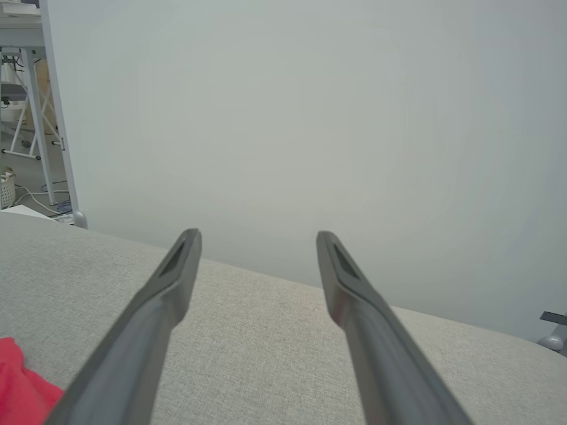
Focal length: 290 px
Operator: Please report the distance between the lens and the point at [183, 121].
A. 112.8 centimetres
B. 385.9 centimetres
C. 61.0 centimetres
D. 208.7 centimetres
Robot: C
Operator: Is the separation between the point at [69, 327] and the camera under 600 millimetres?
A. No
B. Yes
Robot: B
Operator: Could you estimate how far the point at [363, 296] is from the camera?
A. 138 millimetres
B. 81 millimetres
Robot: B
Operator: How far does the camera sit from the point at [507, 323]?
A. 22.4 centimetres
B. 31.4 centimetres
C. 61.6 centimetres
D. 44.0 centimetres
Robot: C
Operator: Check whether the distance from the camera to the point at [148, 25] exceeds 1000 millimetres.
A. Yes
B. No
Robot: B
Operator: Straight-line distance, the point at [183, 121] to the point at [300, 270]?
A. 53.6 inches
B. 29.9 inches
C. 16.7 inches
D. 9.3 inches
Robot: C
